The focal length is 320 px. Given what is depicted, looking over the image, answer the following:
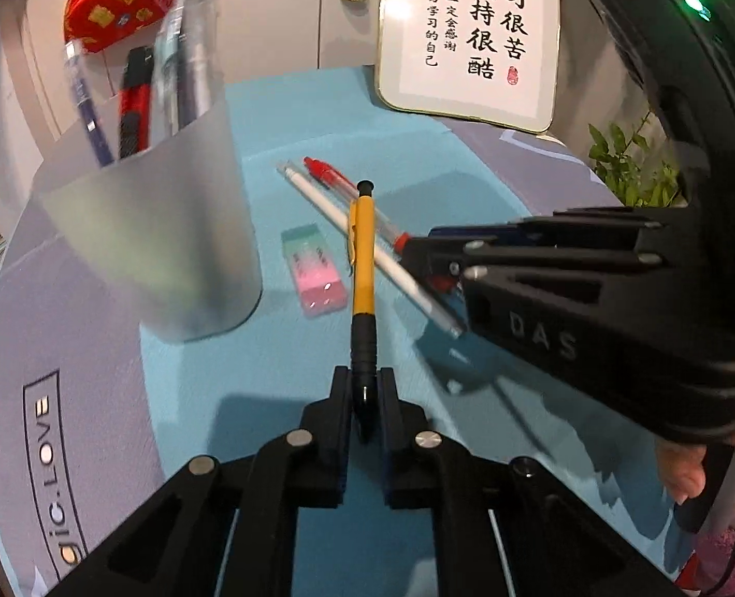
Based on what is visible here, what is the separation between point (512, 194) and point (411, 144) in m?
0.087

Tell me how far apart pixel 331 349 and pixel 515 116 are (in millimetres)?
294

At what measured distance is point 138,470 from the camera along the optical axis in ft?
0.311

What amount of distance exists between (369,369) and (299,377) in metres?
0.030

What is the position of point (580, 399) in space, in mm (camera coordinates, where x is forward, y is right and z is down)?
(131, 109, 52)

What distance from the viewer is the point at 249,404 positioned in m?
0.120

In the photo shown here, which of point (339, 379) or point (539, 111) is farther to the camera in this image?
point (539, 111)

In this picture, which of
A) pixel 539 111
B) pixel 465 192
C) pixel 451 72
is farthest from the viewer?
pixel 539 111

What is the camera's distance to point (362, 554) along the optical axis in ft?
0.299

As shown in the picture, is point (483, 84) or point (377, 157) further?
point (483, 84)

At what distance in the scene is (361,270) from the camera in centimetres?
14.5

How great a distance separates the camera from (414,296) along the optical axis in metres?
0.150

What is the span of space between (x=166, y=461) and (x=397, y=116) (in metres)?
0.297

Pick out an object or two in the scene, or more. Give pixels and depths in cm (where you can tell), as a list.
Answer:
- teal mat (315, 115): 24.2 cm
- round desk (82, 374)
- slim white pen (399, 276): 15.4 cm
- pink-and-green eraser (315, 270): 14.4 cm
- red-capped clear pen (346, 187)
- red-and-black pen (133, 99): 7.7 cm

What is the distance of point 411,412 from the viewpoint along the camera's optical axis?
0.092 m

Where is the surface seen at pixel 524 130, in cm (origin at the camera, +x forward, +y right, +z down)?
(27.1, 16.5, -17.6)

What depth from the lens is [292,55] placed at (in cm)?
43.4

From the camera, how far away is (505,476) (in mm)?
64
